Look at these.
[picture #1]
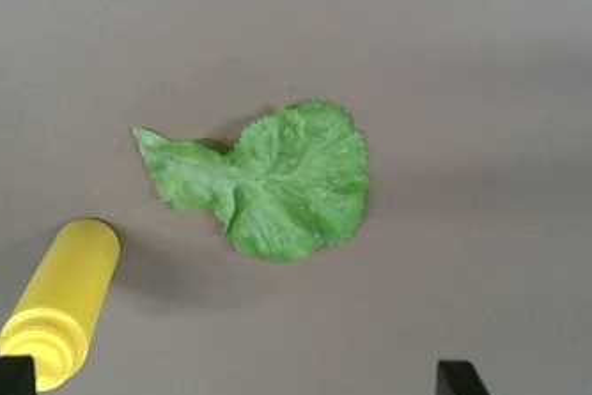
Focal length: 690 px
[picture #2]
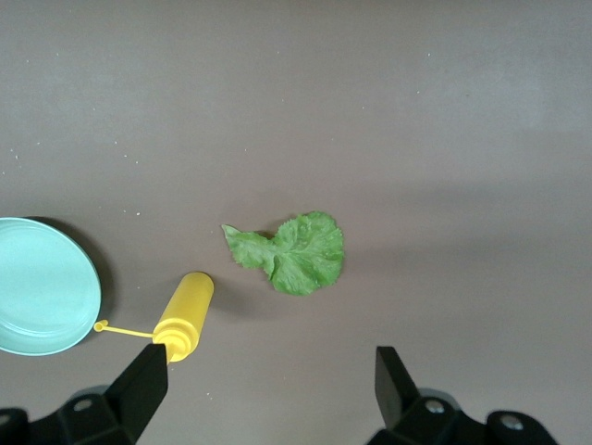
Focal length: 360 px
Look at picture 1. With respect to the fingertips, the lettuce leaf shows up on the right side of the frame.
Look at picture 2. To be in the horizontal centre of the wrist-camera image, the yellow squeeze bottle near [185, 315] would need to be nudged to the right.
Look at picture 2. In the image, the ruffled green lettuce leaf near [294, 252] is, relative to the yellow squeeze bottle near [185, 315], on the right.
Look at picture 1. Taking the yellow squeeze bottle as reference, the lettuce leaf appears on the right side in the photo.
